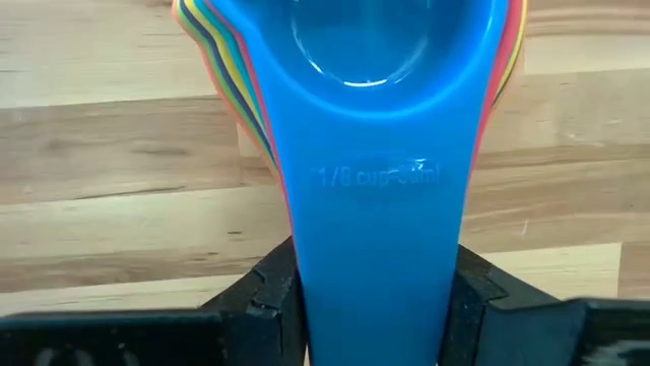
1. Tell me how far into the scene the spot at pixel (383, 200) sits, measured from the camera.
67 millimeters or so.
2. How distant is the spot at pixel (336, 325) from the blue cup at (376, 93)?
~55 millimeters
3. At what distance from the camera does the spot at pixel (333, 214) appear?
It's roughly 68 millimeters from the lens.
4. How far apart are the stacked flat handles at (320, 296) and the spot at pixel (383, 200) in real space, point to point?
28 millimeters
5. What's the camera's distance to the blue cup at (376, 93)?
It's roughly 65 millimeters from the lens.
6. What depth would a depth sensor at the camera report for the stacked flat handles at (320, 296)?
Roughly 76 millimeters.
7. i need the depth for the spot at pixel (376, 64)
About 65 millimeters from the camera.
